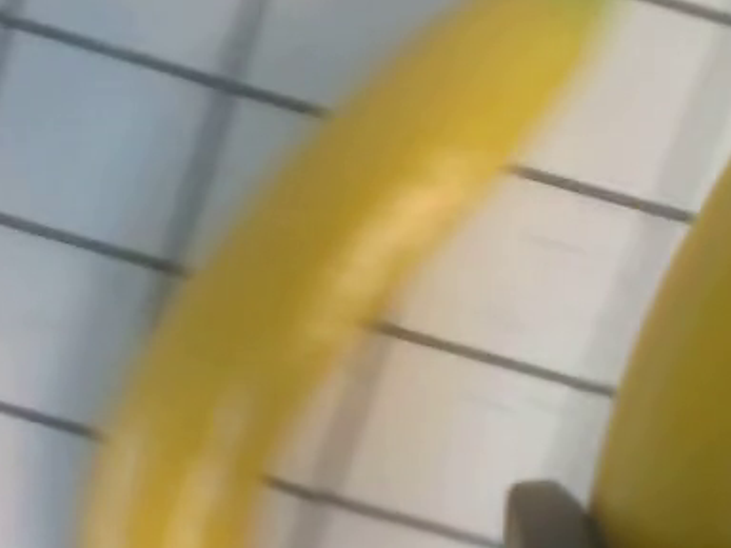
The depth of the spot at pixel <543, 309> is 24.3cm.
When the spot at pixel <575, 366> and the spot at pixel <254, 387> are compared by camera distance, the farther is the spot at pixel <575, 366>.
From the viewpoint of this photo, the spot at pixel <619, 200> is 24.2cm away.
The z-distance from the camera to the spot at pixel <364, 122> is 21.4cm.
The z-distance from the camera to the spot at pixel <10, 261> is 24.2cm.
The estimated depth of the spot at pixel <254, 528> from the camera is 24.9cm.
The spot at pixel <543, 309> lies at a distance from the spot at pixel <10, 261> of about 11.2cm.
